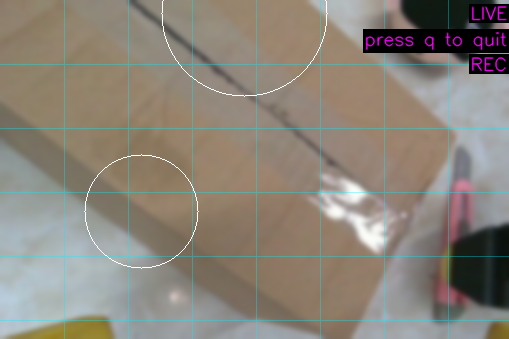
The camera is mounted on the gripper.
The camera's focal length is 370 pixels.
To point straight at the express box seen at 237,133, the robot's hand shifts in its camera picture up.
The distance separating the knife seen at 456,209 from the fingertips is 35.7 cm.
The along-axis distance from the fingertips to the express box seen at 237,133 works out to 8.9 cm.
